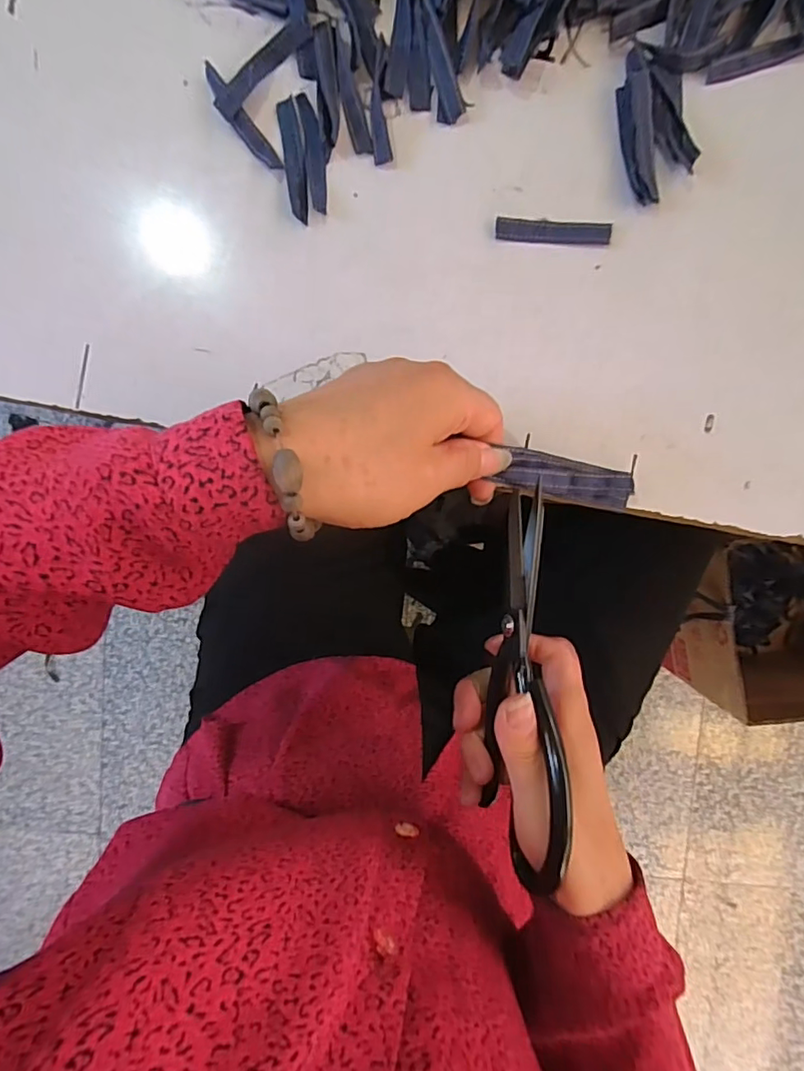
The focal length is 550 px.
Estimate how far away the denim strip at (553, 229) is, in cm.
27.5
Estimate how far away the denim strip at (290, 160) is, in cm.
27.4
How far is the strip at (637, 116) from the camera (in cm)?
26.8
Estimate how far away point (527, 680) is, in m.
0.266
